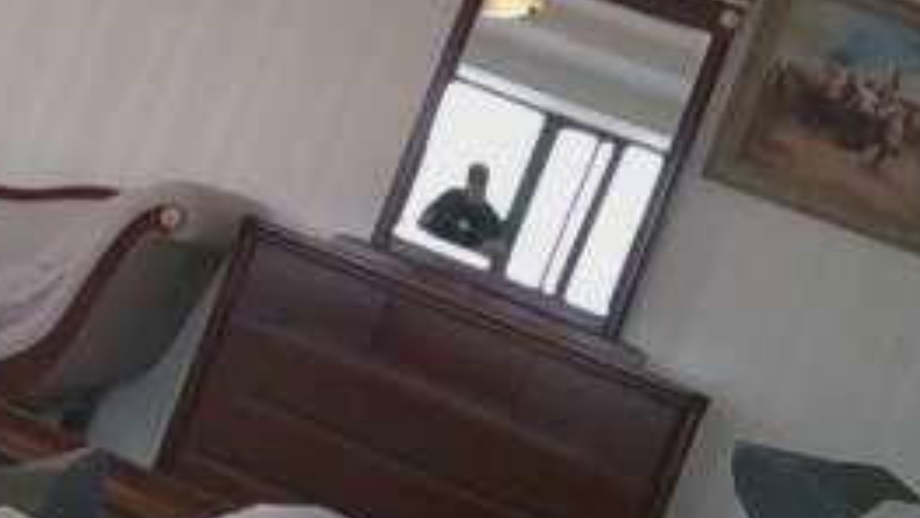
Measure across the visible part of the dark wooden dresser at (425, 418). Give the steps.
Physical size ≈ 111.1 cm
Edges: (209, 339), (662, 506)
Apparent size = √((662 − 209)² + (506 − 339)²) = 483 px
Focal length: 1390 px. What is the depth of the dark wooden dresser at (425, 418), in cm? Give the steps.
Depth = focal length × physical size ÷ apparent size = 1390 × 111.1 ÷ 483 = 319.7 cm
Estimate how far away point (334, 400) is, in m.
3.237
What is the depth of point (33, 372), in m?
3.127
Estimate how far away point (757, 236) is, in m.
3.550
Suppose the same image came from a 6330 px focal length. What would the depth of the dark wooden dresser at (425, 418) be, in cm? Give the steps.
Depth = focal length × physical size ÷ apparent size = 6330 × 111.1 ÷ 483 = 1456.0 cm
